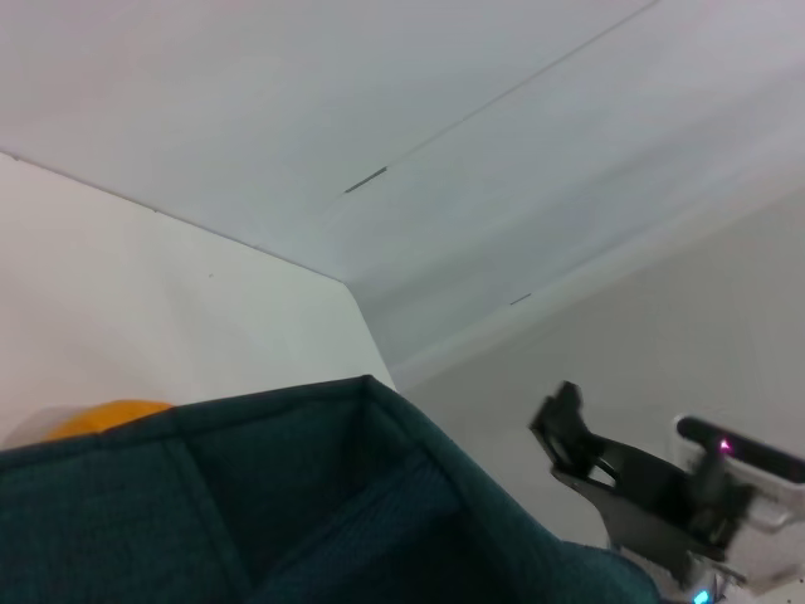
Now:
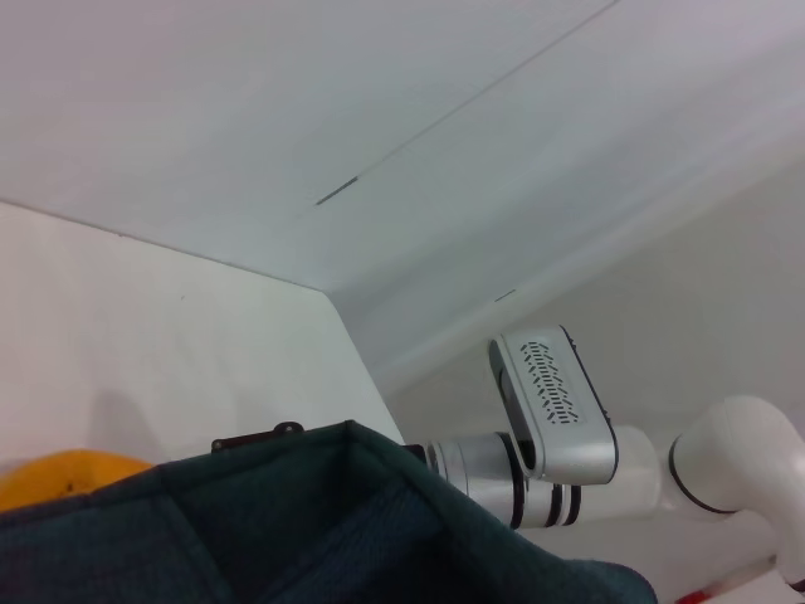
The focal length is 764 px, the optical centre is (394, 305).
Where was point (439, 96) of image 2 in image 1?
[469, 90]
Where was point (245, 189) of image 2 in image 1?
[276, 174]
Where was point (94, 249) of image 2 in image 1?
[128, 226]
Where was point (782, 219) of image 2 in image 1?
[804, 235]
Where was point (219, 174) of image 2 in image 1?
[251, 157]
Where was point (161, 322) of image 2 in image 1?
[189, 300]
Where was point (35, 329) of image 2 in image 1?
[71, 296]
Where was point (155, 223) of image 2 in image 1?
[186, 204]
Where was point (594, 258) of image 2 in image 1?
[613, 265]
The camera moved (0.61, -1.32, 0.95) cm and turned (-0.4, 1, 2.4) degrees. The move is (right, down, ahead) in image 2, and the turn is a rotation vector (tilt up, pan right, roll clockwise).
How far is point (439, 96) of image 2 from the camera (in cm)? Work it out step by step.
In image 1: (469, 90)
Lens distortion: small
With the camera's turn undone = (469, 90) rotated by (0.4, -1, -2.4) degrees = (447, 82)
Disparity in y = 82 − 96 = -14 px
Pixels from centre = 82 − 305 = -223 px
Depth = (focal length × move down − pixels from centre × move ahead) ÷ disparity = (764 × (-1.32) − (-223) × 0.95) ÷ (-14) = (-1008.48 − (-211.85)) ÷ (-14) = -796.63 ÷ (-14) = 56.9 cm
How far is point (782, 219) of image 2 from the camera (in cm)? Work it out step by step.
In image 1: (804, 235)
Lens distortion: small
With the camera's turn undone = (804, 235) rotated by (0.4, -1, -2.4) degrees = (784, 214)
Disparity in y = 214 − 219 = -5 px, too small to triangulate
Estimated depth ≈ 142.5 cm
